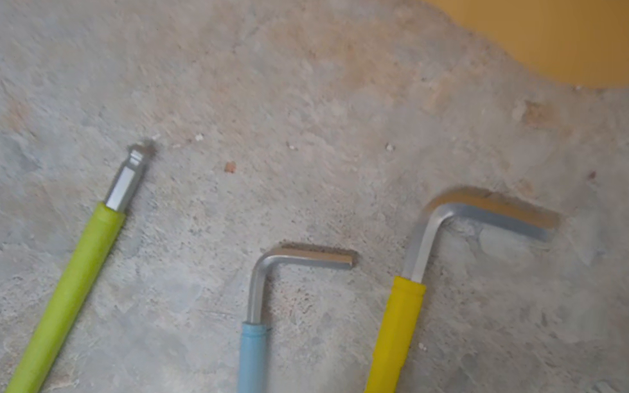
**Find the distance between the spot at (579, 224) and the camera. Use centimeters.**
approximately 11 centimeters

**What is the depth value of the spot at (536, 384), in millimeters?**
approximately 111 millimeters

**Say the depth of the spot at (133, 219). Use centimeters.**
approximately 14 centimeters

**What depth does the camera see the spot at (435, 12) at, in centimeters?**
approximately 12 centimeters

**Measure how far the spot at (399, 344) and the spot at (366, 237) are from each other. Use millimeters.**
approximately 30 millimeters

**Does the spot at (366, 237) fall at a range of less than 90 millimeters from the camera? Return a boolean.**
false

